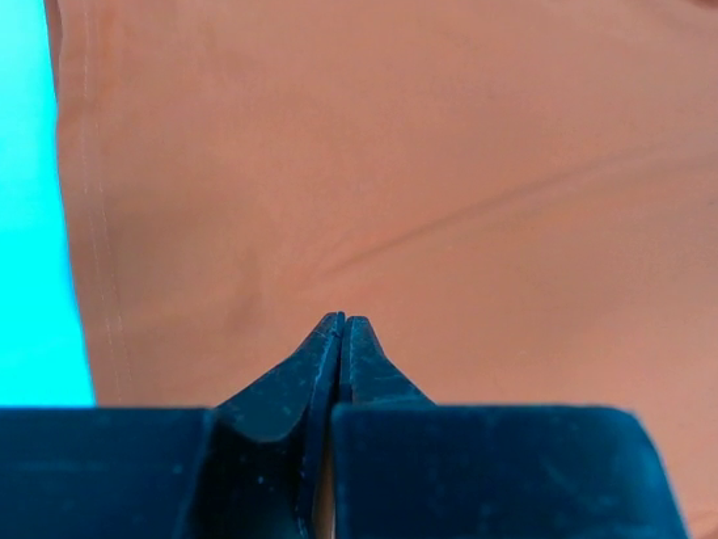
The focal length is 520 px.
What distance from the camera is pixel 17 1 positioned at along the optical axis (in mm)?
224

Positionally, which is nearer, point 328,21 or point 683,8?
point 328,21

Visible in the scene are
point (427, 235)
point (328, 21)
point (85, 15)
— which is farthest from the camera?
point (427, 235)

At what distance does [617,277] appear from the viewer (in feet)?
1.10

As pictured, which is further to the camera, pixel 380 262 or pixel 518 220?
pixel 518 220

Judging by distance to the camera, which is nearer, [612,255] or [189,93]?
[189,93]

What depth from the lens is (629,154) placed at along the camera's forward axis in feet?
1.08

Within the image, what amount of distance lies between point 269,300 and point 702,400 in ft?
1.07

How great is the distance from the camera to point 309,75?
0.26 meters

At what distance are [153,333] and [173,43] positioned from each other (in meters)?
0.14

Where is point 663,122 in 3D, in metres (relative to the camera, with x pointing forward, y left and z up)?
(0.334, -0.201, 0.097)

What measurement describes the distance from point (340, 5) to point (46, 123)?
0.15 metres

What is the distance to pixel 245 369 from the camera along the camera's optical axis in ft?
0.33

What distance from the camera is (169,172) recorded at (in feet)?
0.81

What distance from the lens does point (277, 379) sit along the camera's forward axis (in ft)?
0.32

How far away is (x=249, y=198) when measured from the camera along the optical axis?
26.1 cm

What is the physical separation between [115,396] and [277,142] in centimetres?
14.9

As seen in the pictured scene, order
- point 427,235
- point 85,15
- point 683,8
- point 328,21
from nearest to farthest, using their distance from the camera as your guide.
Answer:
point 85,15 → point 328,21 → point 427,235 → point 683,8

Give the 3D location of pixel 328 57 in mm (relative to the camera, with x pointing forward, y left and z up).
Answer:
(266, 16, 110)

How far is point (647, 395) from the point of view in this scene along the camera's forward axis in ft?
1.16

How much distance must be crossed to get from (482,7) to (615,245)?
0.559ft

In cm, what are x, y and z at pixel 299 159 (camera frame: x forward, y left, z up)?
(26.6, 3.1, 5.7)

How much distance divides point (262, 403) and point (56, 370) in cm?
20.3
